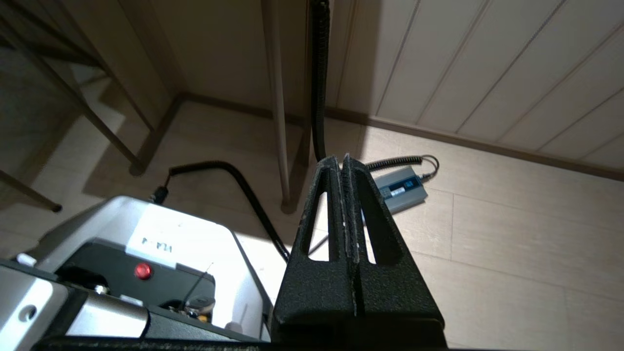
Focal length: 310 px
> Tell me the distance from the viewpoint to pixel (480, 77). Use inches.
30.5 in
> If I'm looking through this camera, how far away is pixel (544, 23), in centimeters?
61.0 cm
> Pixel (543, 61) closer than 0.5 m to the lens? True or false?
false
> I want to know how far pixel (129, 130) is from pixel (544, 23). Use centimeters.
112.2 cm
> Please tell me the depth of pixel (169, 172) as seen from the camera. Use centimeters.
93.7 cm
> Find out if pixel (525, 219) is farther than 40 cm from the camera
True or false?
true
